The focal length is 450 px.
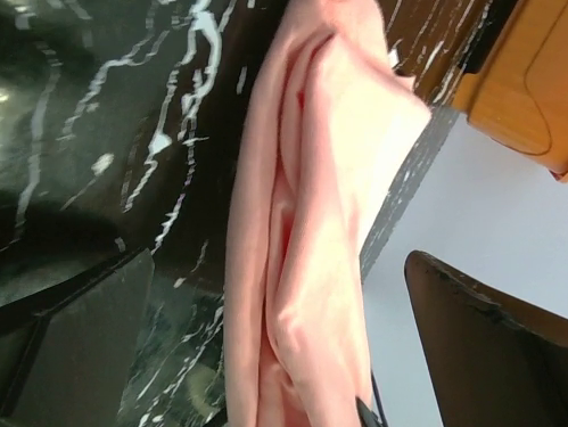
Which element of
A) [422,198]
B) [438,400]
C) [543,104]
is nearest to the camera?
[438,400]

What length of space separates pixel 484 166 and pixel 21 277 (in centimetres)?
75.3

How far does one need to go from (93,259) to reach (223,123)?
64mm

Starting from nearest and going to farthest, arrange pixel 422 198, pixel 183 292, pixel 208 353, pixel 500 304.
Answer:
pixel 500 304 < pixel 183 292 < pixel 208 353 < pixel 422 198

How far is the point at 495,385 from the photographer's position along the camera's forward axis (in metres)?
0.09

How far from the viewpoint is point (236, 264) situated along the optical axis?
16.5 centimetres

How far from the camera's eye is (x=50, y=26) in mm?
90

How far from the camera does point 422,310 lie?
0.14 m

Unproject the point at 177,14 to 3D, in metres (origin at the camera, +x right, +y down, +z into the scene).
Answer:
(-0.028, -0.053, 0.116)

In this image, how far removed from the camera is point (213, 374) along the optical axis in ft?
1.07

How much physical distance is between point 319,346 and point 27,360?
123 millimetres

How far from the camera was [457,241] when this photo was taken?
0.79m

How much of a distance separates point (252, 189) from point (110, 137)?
55 mm

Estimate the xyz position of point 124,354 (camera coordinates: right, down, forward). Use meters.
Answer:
(-0.046, 0.041, 0.128)

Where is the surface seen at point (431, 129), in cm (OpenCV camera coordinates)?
(18.8, -10.7, 56.1)

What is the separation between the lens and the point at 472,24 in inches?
17.17

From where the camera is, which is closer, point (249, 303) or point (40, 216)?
point (40, 216)

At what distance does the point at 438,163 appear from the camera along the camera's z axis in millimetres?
772

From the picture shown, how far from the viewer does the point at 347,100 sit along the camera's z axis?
18.4 cm

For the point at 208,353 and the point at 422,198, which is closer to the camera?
the point at 208,353

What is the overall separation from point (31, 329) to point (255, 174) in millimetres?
92

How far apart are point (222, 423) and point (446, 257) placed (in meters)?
0.52

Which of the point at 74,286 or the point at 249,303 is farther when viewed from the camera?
the point at 249,303
